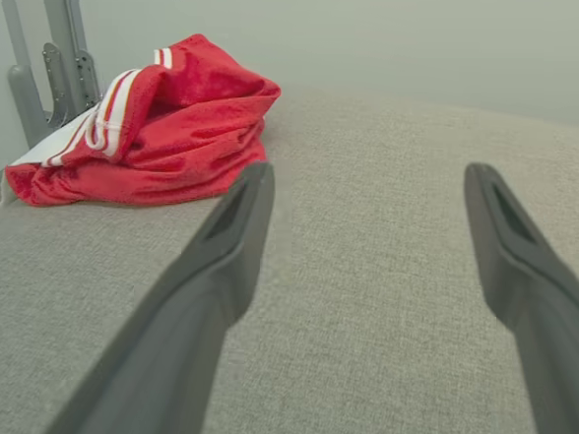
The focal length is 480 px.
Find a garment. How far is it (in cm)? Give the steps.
Location: (158, 134)
Endpoints: (106, 91), (195, 200)
Apparent size = sqrt((195 - 106)^2 + (200 - 91)^2) = 141 px
Actual size: about 9.7 cm
Depth = focal length * actual size / apparent size = 480 * 9.7 / 141 = 33.0 cm
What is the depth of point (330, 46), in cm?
85.7
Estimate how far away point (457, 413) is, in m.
0.22
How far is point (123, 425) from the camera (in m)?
0.05
